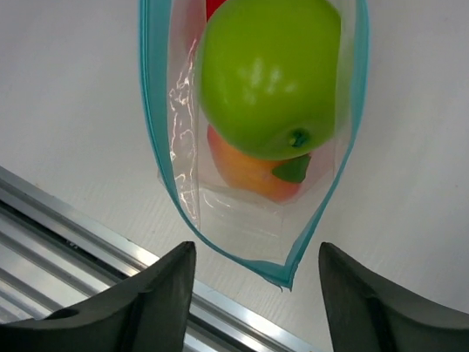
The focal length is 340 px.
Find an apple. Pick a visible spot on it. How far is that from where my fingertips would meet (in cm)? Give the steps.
Where the fingertips would meet: at (255, 251), depth ~ 14.9 cm
Apple: at (269, 70), depth ~ 13.1 cm
Forward = object depth - fingertip depth = 13.1 - 14.9 = -1.8 cm
Right of the fingertips ~ 0.6 cm
Down from the fingertips ~ -7.2 cm
Straight-line distance = sqrt(forward**2 + right**2 + down**2) = sqrt((-1.8)**2 + 0.6**2 + (-7.2)**2) = 7.4 cm
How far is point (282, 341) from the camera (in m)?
0.286
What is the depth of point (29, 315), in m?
0.307
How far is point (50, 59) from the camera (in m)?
0.309
